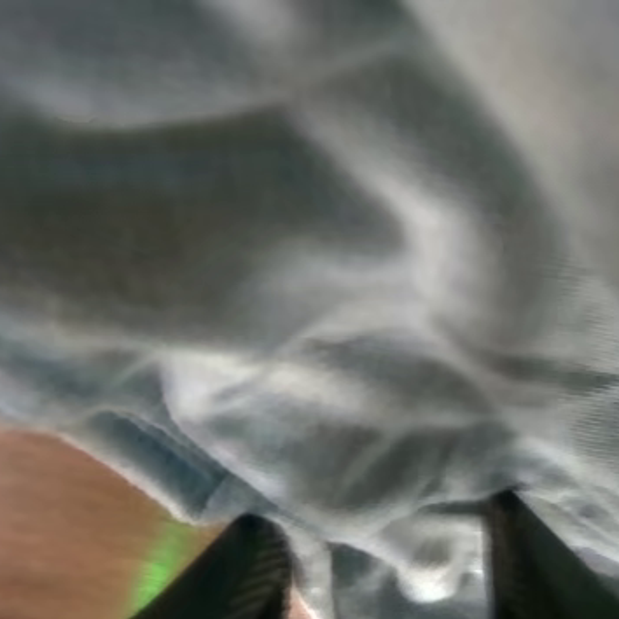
Input: From where the fingers are now, what move reaches the shirt near (441, 263)? Give all three directions. Answer in mm. A rough figure will do. Answer in a sentence.
Output: The shirt near (441, 263) is 6 mm right, 50 mm up and 11 mm back.
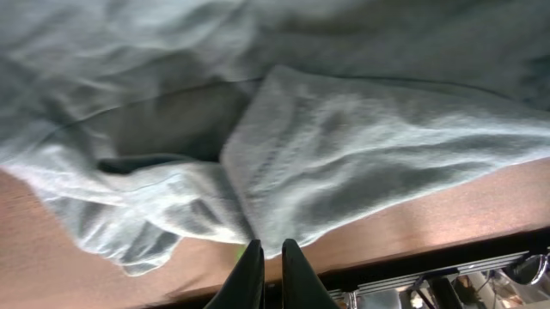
Input: From where the fingers are now, what move reaches the shirt near (361, 147)? Give all three directions. Answer in mm. A rough figure will do. Answer in a sentence.
Output: The shirt near (361, 147) is 27 mm right, 36 mm up and 9 mm forward.
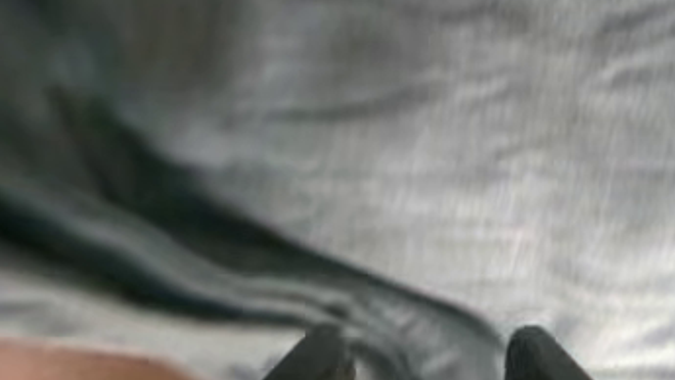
Input: From where the fingers are now, what move reaches the shirt near (589, 67)? Give all three directions. Answer in mm. A rough figure will do. Answer in a sentence.
Output: The shirt near (589, 67) is 35 mm right, 26 mm up and 56 mm forward.
